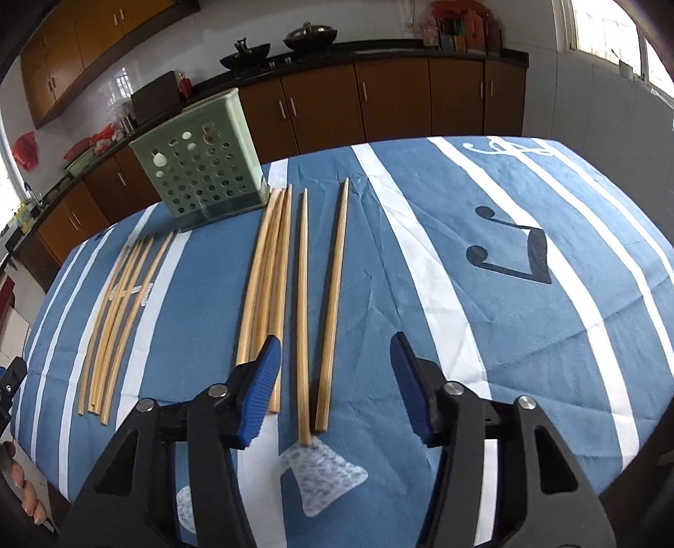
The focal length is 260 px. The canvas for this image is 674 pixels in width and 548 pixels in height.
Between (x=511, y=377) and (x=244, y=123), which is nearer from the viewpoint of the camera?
(x=511, y=377)

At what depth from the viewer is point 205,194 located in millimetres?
268

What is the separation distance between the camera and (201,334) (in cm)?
18.5

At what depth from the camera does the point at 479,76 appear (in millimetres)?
1016

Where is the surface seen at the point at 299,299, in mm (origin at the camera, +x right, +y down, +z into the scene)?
(-27, 19, 188)

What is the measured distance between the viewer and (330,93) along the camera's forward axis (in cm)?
110.7

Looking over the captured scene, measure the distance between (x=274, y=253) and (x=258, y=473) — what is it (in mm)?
177

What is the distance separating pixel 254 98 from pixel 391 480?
1.460 meters

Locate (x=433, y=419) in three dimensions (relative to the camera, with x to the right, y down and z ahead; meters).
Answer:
(0.030, 0.045, 0.067)

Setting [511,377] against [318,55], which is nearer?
[511,377]

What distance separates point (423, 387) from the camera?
0.257 feet

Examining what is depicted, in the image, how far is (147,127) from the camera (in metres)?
1.012

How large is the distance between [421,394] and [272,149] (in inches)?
57.93

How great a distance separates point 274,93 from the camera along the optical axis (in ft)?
3.483

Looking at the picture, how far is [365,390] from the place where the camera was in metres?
0.141

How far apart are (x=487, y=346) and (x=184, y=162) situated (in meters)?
0.326

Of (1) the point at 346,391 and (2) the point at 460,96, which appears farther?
(2) the point at 460,96

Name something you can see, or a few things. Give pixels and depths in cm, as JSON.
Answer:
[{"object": "printed music note", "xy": [538, 256], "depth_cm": 18.0}, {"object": "green perforated utensil holder", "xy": [201, 176], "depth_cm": 24.9}]
